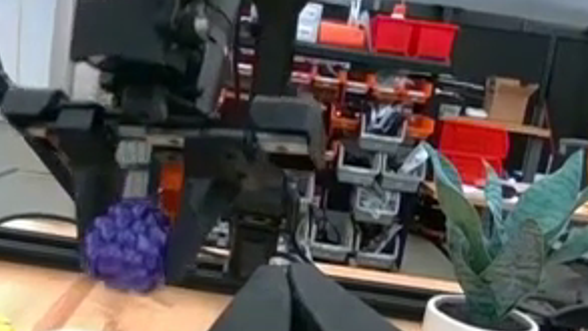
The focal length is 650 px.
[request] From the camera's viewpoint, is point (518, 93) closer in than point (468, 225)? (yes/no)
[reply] No.
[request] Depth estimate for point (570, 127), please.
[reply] Somewhere near 13.3ft.
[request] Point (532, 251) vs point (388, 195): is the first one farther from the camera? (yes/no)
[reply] No.
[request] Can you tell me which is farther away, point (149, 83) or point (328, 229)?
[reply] Point (328, 229) is farther.
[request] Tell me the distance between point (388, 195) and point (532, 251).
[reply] About 5.8ft apart.
